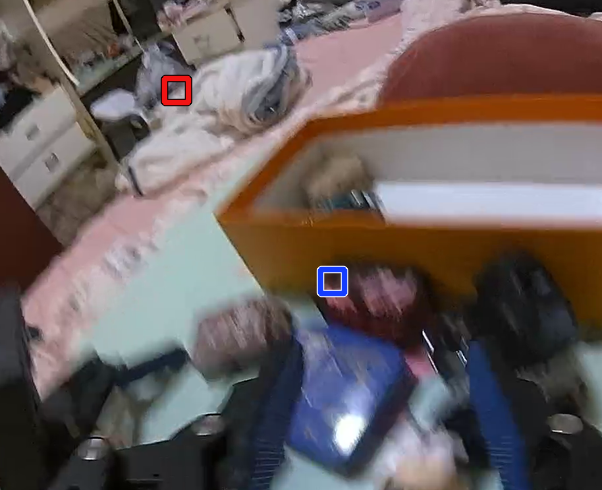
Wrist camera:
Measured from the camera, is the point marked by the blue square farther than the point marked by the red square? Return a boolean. false
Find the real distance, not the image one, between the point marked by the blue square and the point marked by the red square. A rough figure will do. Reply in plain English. 1642 millimeters
